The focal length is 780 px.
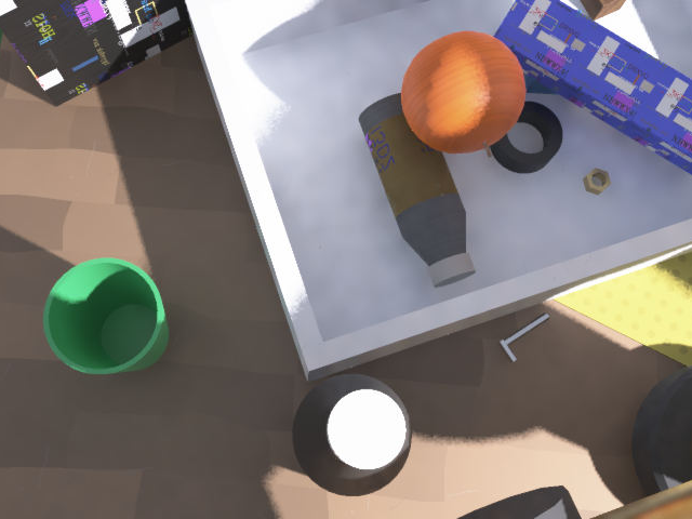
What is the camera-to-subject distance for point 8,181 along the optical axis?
0.553 metres

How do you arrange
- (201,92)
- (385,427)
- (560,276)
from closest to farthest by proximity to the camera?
(385,427) → (560,276) → (201,92)

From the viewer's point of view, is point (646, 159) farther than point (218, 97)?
Yes

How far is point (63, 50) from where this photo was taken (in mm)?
514

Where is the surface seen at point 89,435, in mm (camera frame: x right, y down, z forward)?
(-171, 117, 515)

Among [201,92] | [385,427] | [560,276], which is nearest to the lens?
[385,427]

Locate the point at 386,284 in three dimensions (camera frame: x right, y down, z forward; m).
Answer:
(0.028, 0.018, 0.545)

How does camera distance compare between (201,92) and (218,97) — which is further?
(201,92)

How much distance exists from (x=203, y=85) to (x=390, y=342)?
251mm

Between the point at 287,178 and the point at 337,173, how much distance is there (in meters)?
0.037

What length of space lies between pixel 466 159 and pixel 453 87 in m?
0.114

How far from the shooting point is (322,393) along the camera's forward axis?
37.8 cm

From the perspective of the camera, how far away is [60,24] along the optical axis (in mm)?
489

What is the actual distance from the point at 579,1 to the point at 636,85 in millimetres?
117

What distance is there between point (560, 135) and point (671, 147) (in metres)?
0.074

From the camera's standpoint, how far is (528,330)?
21.36 inches

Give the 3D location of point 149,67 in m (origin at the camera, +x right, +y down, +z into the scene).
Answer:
(-0.147, -0.144, 0.580)

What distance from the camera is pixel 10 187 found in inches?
21.74

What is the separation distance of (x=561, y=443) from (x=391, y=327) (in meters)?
0.160

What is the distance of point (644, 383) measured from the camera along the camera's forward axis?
54.3cm

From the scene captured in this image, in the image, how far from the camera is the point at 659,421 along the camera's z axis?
0.501m

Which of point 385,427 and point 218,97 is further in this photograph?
point 218,97

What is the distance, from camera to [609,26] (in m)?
0.603
